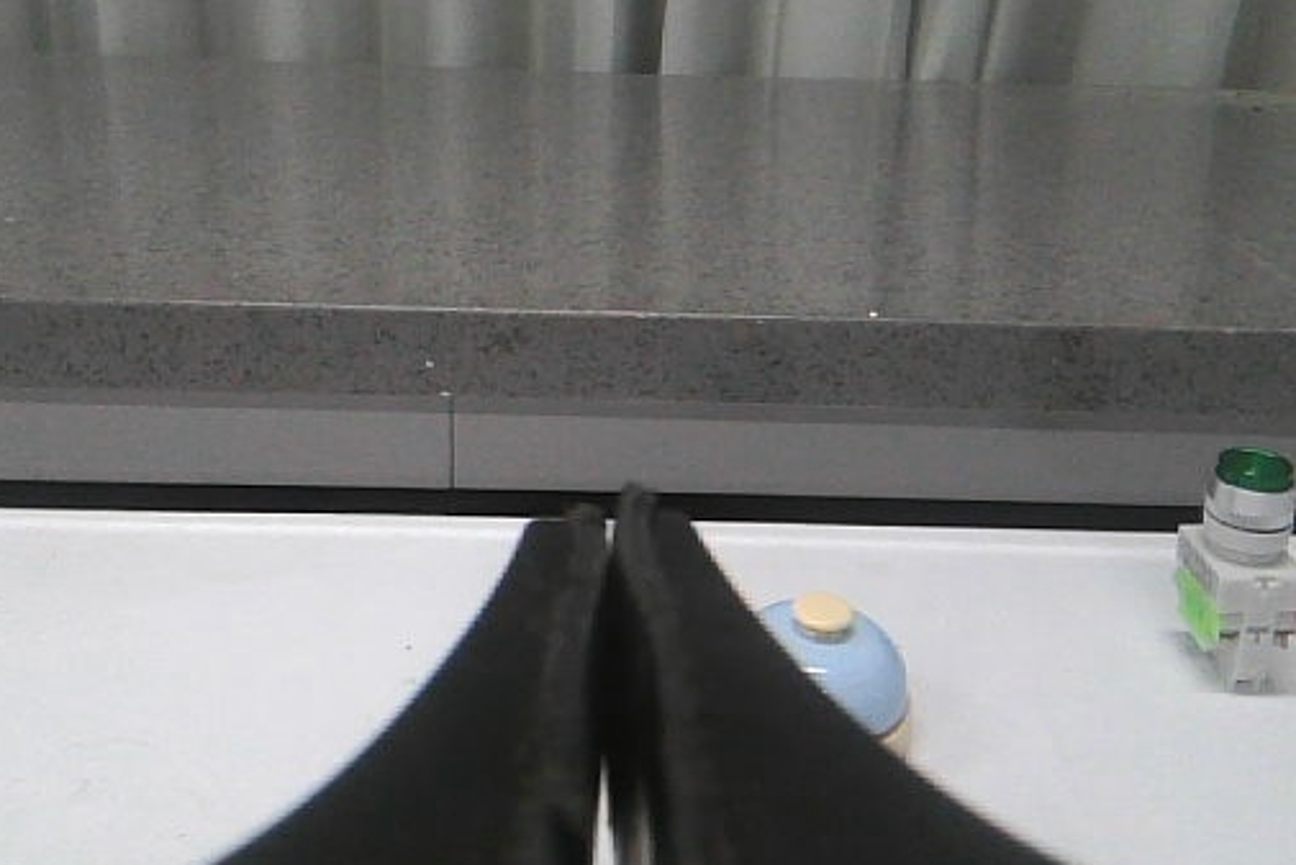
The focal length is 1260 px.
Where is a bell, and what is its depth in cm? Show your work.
Position in the image: (840, 663)
Edge pixels: (793, 598), (907, 713)
Span in the image = √((907 - 793)² + (713 - 598)²) = 162 px
Physical span ≈ 5.0 cm
Depth = focal length × physical span / span in the image = 1260 × 5.0 / 162 = 38.9 cm
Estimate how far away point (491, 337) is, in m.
0.517
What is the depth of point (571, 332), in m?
0.516
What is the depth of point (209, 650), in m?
0.452
